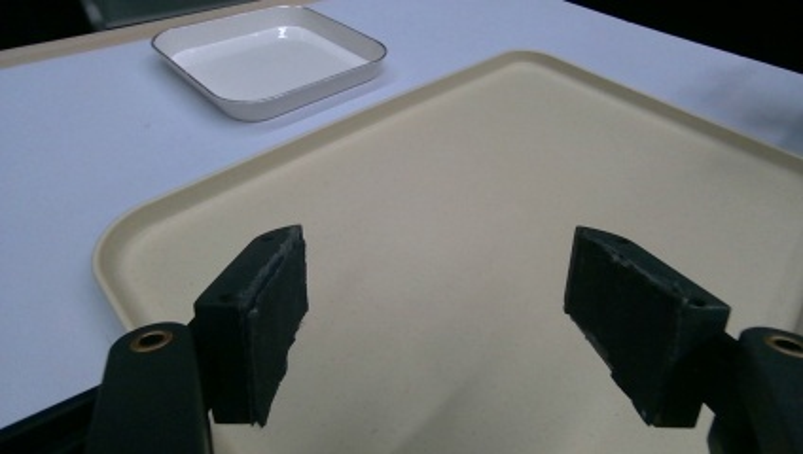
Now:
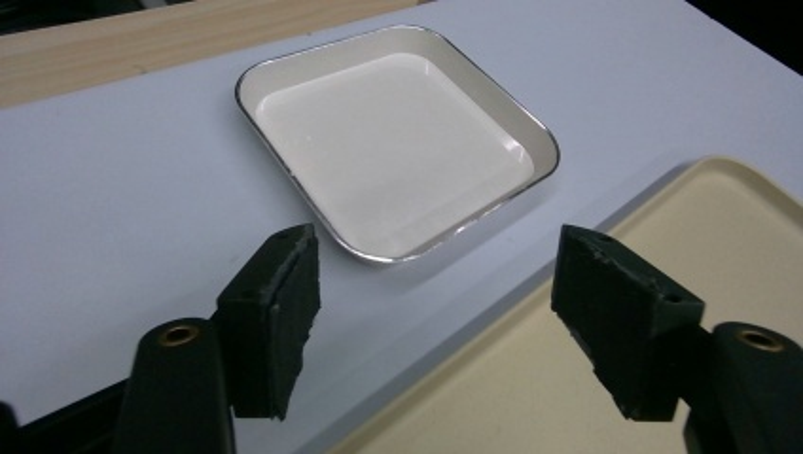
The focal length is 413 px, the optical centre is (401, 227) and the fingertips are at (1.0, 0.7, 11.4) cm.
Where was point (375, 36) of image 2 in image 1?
[262, 13]
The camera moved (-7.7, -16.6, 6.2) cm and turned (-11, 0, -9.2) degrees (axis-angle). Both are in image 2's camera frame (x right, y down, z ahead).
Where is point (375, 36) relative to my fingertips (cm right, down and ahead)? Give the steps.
Match in image 1: (262, 13)
Lens distortion: small
With the camera's turn undone = (262, 13) rotated by (11, 0, 9.2) degrees = (291, -124)
Shift in y = -124 - 36 = -160 px
Pixels from centre = -124 - 227 = -351 px
Depth = (focal length * move down - pixels from centre * move ahead) / shift = (413 * (-16.6) - (-351) * 6.2) / (-160) = (-6855.8 - (-2176.2)) / (-160) = -4679.6 / (-160) = 29.2 cm
Right of the camera = (x - centre x) * depth / focal length = (375 - 401) * 29.2 / 413 = -1.8 cm
Down from the camera = (y - centre y) * depth / focal length = (36 - 227) * 29.2 / 413 = -13.5 cm
Offset = (right, down, depth) - fingertips = (-1.8, -13.5, 29.2) - (1.0, 0.7, 11.4) = (-2.8, -14.2, 17.8) cm
Between the fingers? no
